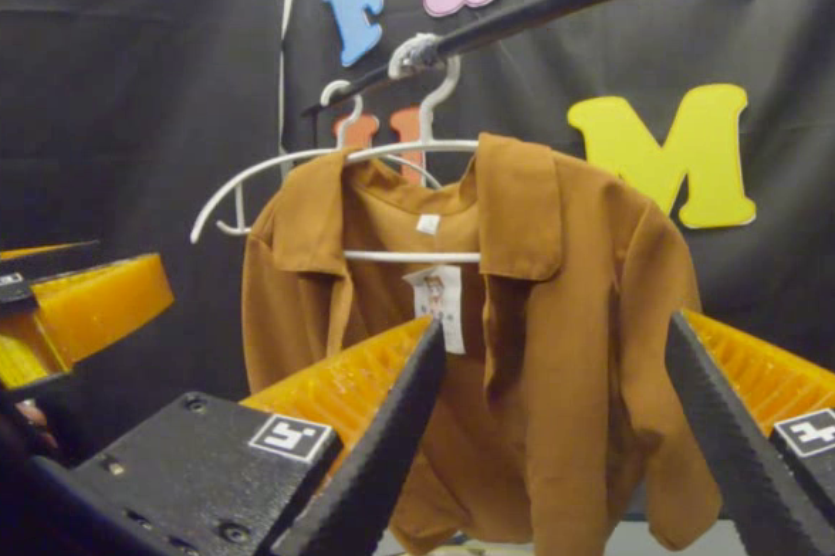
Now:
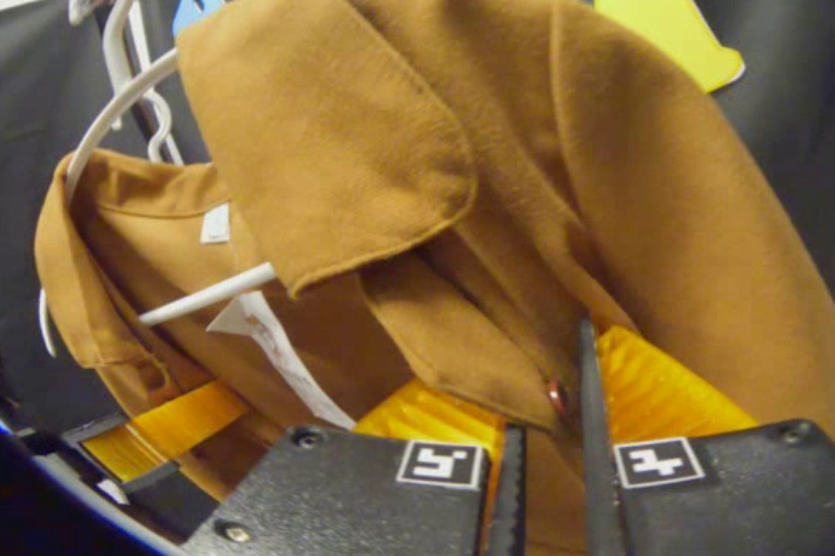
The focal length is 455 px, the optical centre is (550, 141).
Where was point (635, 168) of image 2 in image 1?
[626, 275]
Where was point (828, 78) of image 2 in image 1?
[814, 246]
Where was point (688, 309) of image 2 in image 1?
[619, 335]
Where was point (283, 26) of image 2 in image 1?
[525, 179]
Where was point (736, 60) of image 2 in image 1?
[751, 210]
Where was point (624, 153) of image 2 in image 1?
[624, 269]
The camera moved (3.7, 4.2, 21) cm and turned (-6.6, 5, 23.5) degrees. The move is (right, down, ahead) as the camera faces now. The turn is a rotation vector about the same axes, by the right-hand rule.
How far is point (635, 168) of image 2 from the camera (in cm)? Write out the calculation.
In image 1: (626, 275)
Lens distortion: too large to triangulate
Estimated depth ≈ 13.2 cm
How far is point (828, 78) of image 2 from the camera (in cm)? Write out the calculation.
In image 1: (814, 246)
Lens distortion: too large to triangulate
Estimated depth ≈ 63.8 cm
